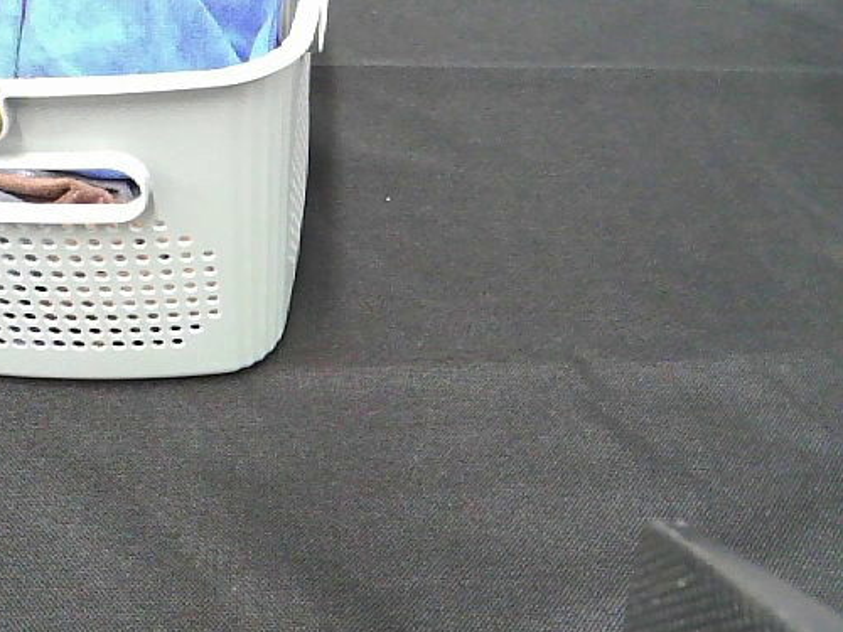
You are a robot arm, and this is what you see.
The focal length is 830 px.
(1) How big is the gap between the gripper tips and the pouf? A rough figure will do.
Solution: not in view
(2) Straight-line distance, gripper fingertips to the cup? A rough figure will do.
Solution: not in view
